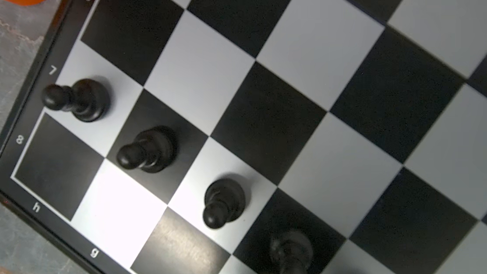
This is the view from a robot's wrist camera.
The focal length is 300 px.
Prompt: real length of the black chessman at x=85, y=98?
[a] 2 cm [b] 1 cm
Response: [a]

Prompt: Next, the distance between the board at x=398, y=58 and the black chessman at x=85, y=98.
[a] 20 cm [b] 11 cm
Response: [b]

